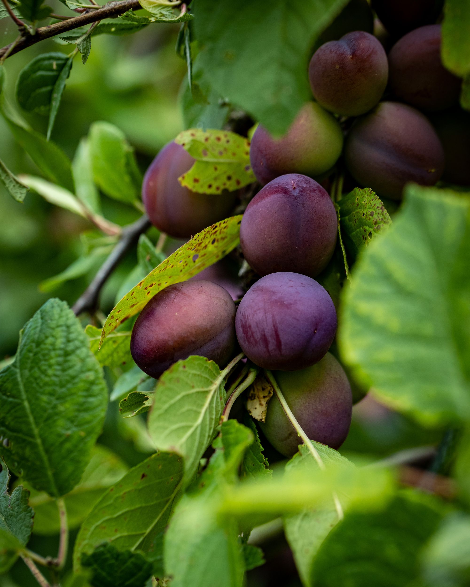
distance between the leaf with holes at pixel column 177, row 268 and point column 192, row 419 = 5.6 centimetres
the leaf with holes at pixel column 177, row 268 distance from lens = 25.0 centimetres
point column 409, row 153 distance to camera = 26.2 centimetres
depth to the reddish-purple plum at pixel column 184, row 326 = 24.2 centimetres
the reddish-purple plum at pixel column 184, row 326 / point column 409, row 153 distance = 10.6 centimetres
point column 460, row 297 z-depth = 16.9 centimetres
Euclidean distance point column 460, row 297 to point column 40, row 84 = 19.6 centimetres
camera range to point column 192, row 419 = 22.6 centimetres
